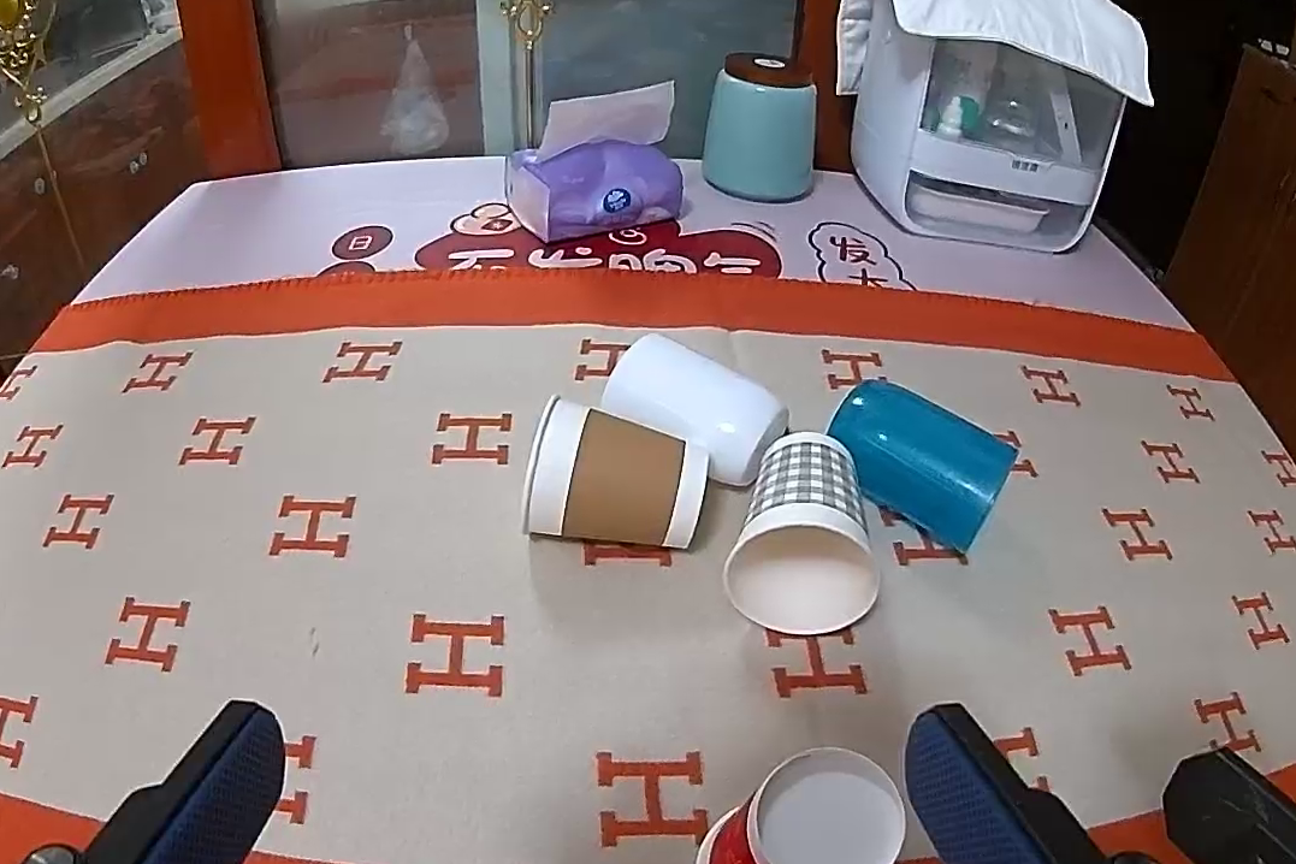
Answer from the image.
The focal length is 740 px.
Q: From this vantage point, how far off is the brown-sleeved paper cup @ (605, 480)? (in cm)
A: 35.6 centimetres
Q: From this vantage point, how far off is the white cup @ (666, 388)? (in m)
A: 0.404 metres
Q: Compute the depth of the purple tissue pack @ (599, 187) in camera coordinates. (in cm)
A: 60.0 centimetres
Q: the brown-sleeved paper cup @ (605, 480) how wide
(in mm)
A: 60 millimetres
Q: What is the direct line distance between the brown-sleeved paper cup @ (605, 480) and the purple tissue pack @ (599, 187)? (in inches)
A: 14.1 inches
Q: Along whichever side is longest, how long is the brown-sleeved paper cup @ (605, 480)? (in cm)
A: 8.5 centimetres
